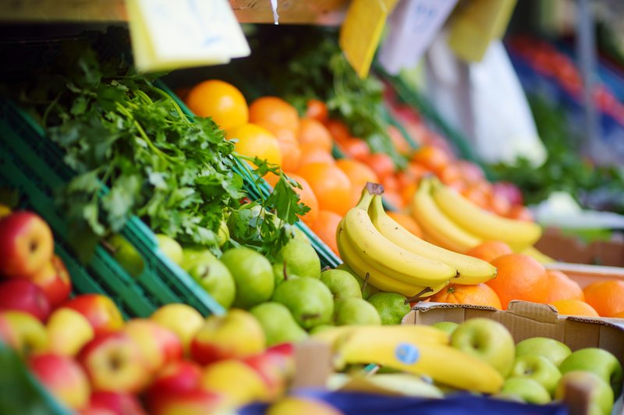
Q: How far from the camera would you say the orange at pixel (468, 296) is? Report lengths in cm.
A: Approximately 127.6 cm.
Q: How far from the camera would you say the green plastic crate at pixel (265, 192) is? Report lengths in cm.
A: Approximately 131.5 cm.
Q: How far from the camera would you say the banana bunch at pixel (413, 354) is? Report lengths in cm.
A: Approximately 100.1 cm.
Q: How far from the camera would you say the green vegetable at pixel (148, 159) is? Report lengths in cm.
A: Approximately 106.6 cm.
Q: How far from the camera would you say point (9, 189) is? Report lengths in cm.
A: Approximately 103.4 cm.
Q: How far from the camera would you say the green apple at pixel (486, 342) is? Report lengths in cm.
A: Approximately 102.5 cm.
